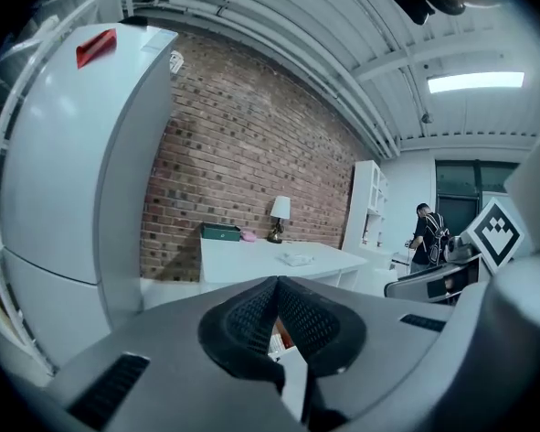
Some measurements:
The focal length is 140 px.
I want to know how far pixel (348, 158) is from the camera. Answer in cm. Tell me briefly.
It's roughly 185 centimeters from the lens.
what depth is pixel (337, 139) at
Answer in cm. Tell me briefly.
167 centimeters.
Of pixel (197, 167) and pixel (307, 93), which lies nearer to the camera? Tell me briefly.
Pixel (197, 167) is closer.
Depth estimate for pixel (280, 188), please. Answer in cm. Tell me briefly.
Around 128 centimeters.
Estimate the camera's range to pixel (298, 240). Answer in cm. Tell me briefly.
149 centimeters, roughly.
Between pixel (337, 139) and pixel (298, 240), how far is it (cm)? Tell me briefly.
My estimate is 152 centimeters.
